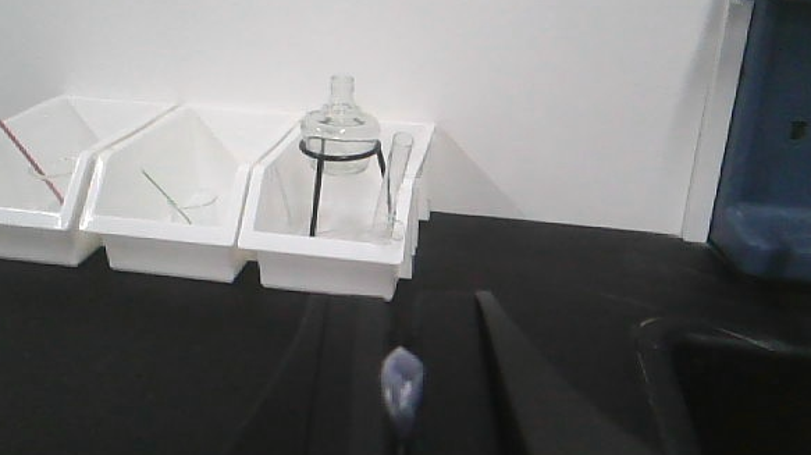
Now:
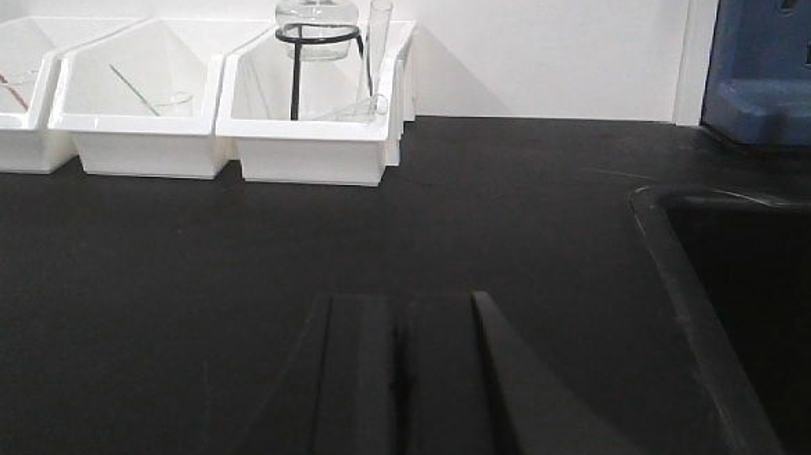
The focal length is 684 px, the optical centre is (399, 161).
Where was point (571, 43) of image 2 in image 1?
[584, 155]
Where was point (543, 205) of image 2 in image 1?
[549, 334]
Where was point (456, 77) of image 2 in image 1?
[471, 178]
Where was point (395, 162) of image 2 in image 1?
[409, 274]
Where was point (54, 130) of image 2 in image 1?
[86, 231]
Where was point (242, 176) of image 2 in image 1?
[260, 281]
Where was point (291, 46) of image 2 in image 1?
[314, 161]
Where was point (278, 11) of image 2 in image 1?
[304, 126]
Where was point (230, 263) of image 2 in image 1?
[245, 390]
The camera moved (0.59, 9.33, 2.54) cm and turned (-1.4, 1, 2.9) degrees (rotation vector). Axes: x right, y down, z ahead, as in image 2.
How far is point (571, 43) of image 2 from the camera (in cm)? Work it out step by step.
Match in image 1: (584, 155)
Lens distortion: small
Without the rotation = (584, 155) rotated by (1.4, -1, -2.9) degrees = (570, 129)
Disparity in y = 129 - 43 = 86 px
Pixels from centre = 129 - 161 = -32 px
Depth = (focal length × move down - pixels from centre × move ahead) / disparity = (684 × 9.33 - (-32) × 2.54) / 86 = (6381.72 - (-81.28)) / 86 = 6463 / 86 = 75.2 cm
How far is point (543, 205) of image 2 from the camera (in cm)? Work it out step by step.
Match in image 1: (549, 334)
Lens distortion: small
Without the rotation = (549, 334) rotated by (1.4, -1, -2.9) degrees = (544, 308)
Disparity in y = 308 - 205 = 103 px
Pixels from centre = 308 - 161 = 147 px
Depth = (focal length × move down - pixels from centre × move ahead) / disparity = (684 × 9.33 - 147 × 2.54) / 103 = (6381.72 - 373.38) / 103 = 6008.34 / 103 = 58.3 cm
